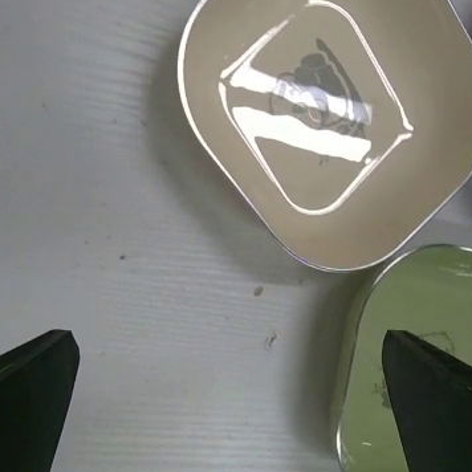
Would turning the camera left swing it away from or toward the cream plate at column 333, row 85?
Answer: Away from
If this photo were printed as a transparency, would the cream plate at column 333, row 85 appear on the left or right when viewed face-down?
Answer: Left
